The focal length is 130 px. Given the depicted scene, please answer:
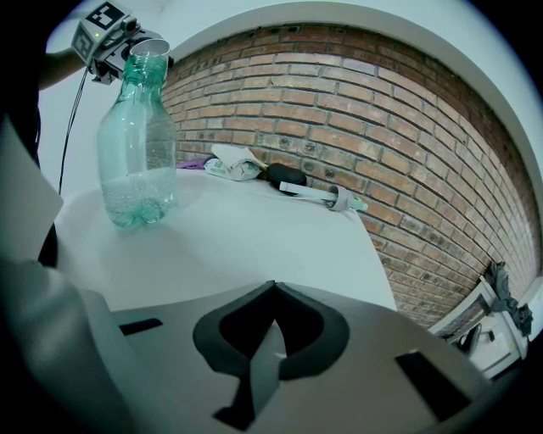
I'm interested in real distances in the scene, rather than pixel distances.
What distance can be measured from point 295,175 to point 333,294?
0.294 metres

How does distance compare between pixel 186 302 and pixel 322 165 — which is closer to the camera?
pixel 186 302

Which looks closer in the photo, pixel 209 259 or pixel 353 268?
pixel 209 259

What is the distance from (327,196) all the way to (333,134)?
0.222 metres

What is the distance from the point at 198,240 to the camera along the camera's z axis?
15.3 centimetres

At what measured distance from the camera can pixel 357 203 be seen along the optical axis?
0.272m

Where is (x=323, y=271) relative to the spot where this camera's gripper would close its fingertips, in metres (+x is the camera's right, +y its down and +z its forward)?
(0.070, 0.013, 0.044)

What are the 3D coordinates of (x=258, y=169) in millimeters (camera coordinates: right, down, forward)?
(-57, -183, 441)

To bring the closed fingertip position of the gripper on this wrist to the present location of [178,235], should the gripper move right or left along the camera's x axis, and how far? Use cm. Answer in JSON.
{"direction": "left", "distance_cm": 12.8}

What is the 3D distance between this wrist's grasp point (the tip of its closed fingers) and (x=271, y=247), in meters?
0.068

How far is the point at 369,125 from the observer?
0.292m

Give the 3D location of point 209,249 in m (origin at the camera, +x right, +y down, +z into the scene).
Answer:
(-0.080, 0.037, 0.147)

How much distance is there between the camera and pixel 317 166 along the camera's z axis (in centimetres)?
41.1

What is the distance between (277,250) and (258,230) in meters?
0.052

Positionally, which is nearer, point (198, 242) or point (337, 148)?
point (198, 242)

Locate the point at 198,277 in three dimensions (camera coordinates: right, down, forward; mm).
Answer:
(-82, 63, 121)

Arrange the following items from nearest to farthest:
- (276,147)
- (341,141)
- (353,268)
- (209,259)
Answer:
(209,259) < (353,268) < (341,141) < (276,147)

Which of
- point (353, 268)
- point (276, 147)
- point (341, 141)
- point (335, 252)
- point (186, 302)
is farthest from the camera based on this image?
point (276, 147)

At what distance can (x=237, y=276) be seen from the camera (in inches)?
5.13

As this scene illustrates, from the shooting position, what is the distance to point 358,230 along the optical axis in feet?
0.862

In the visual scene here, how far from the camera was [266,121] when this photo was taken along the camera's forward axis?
1.341 ft

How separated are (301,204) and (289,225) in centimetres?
11.5

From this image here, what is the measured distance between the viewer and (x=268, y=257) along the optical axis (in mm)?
155

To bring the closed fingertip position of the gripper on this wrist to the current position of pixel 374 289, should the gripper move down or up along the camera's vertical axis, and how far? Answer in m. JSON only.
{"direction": "down", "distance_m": 0.043}

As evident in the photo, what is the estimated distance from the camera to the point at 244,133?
0.457 metres

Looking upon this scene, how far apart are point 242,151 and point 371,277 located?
0.484 meters

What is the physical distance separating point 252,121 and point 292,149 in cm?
20.4
